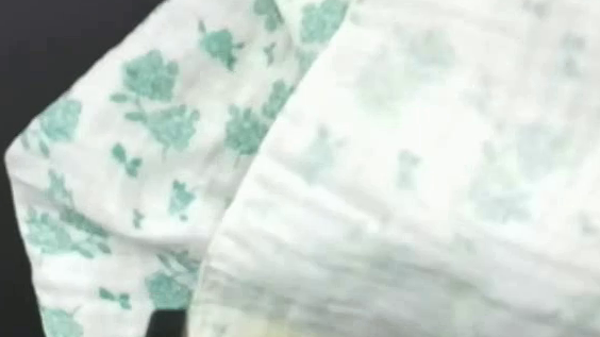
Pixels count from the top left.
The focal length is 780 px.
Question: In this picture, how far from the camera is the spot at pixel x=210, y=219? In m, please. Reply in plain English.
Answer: The distance from the camera to the spot at pixel x=210, y=219 is 0.208 m.

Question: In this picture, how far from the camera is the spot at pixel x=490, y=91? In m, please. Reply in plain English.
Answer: The distance from the camera to the spot at pixel x=490, y=91 is 0.187 m.

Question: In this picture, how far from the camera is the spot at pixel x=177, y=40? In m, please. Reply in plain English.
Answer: The distance from the camera to the spot at pixel x=177, y=40 is 0.205 m.

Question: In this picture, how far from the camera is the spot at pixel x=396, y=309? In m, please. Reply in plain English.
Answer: The distance from the camera to the spot at pixel x=396, y=309 is 0.199 m.

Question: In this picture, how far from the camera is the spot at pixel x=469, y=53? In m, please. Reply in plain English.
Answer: The distance from the camera to the spot at pixel x=469, y=53 is 0.190 m.

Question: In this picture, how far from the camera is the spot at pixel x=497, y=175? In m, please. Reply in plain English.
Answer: The distance from the camera to the spot at pixel x=497, y=175 is 0.183 m.

